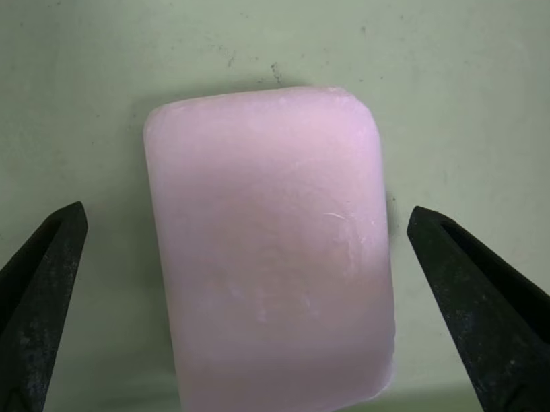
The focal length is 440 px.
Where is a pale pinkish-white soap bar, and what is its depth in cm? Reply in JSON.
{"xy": [265, 173], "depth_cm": 10.6}
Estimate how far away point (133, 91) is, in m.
0.13
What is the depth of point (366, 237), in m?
0.11
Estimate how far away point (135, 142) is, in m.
0.13
